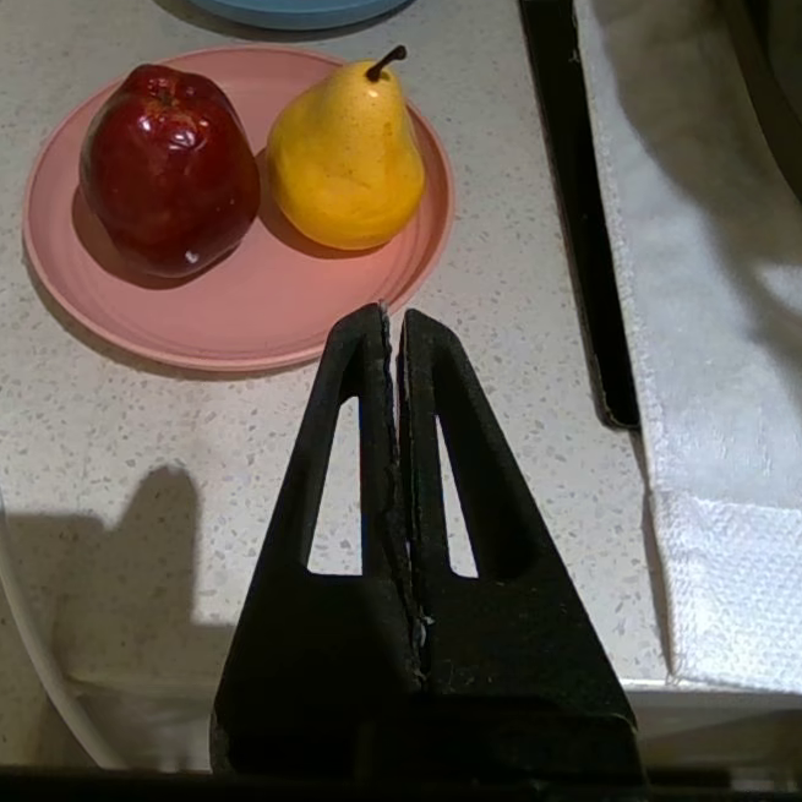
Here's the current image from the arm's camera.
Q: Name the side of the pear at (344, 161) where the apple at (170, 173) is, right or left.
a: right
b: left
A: b: left
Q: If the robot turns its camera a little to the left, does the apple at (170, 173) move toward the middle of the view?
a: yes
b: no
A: a: yes
